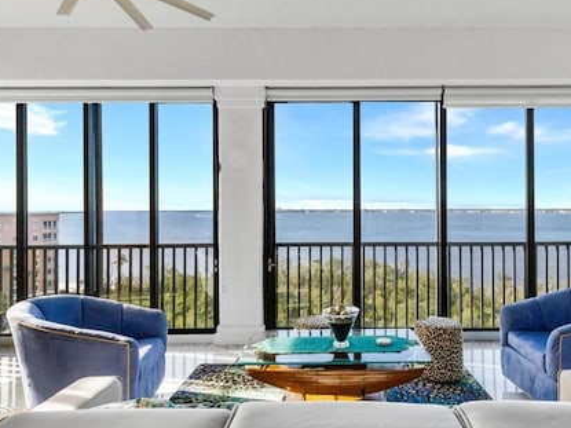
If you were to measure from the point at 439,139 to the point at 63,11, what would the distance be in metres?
3.25

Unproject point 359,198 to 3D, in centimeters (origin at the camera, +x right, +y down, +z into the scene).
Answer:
(76, -15, 469)

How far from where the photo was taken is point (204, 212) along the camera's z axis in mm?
4896

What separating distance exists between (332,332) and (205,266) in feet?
7.22

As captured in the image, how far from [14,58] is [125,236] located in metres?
1.87

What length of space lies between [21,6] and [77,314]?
2.52 meters

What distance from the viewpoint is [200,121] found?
191 inches

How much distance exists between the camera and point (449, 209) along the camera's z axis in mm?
4549

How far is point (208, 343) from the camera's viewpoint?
468 centimetres

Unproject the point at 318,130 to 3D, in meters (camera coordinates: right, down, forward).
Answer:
(0.35, -0.86, 4.75)

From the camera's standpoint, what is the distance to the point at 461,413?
1134mm

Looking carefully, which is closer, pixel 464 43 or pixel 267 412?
pixel 267 412

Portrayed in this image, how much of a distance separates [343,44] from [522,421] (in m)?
3.78

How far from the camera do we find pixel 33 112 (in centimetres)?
498

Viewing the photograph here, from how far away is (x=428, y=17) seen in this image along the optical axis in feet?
12.7

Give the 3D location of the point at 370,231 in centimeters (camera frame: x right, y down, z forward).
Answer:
(89, 18, 475)

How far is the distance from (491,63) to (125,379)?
381 centimetres

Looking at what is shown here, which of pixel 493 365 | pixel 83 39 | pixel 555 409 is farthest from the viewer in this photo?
pixel 83 39

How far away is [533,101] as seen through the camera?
4167 millimetres

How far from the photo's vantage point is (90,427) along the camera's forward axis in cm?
114

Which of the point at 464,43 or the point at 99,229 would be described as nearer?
the point at 464,43

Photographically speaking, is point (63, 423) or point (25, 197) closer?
point (63, 423)

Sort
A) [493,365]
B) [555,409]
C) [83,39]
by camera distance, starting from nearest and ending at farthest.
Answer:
1. [555,409]
2. [493,365]
3. [83,39]
